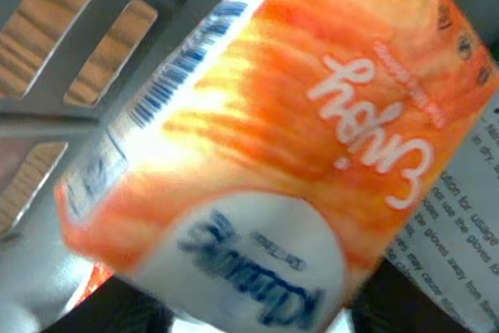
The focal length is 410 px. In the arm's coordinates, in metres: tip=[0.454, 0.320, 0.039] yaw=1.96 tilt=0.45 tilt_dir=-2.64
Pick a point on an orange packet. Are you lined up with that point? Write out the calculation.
Orange packet: pixel (240, 196)
Where the gripper would land: (251, 260)
Error right in the image ≈ 0.000 m
Error up in the image ≈ 0.022 m
Image right, in the arm's axes = (cos(yaw), sin(yaw)) = (cos(1.96), sin(1.96)) = (-0.379, 0.925)
Image up, in the arm's axes = (-sin(yaw), cos(yaw)) = (-0.925, -0.379)
Move = error right * image right + error up * image up = 0.000 * (-0.379, 0.925) + 0.022 * (-0.925, -0.379) = (-0.020, -0.008) m
Goal = tip + move = (0.454, 0.320) + (-0.020, -0.008) = (0.434, 0.312) m
Length of the move = sqrt((-0.020)^2 + (-0.008)^2) = 0.022 m
Lined up (within 0.02 m)? 0.022 >= 0.02, so no
